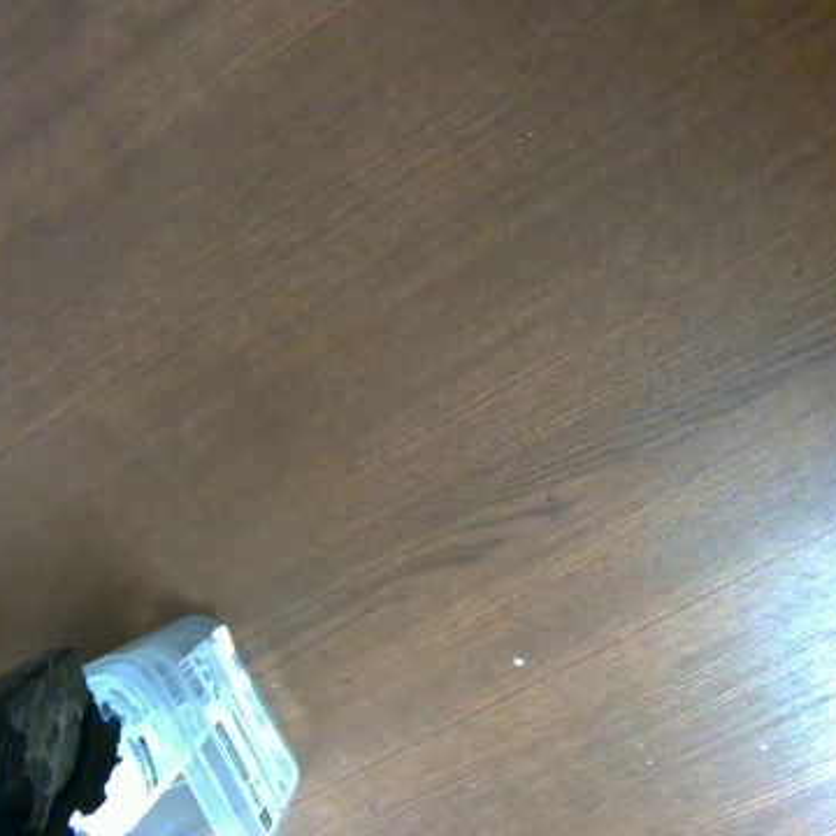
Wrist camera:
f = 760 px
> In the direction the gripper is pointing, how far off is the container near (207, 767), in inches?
6.2 inches
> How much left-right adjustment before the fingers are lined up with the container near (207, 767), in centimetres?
10.5 centimetres to the left
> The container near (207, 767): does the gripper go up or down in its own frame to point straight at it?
down
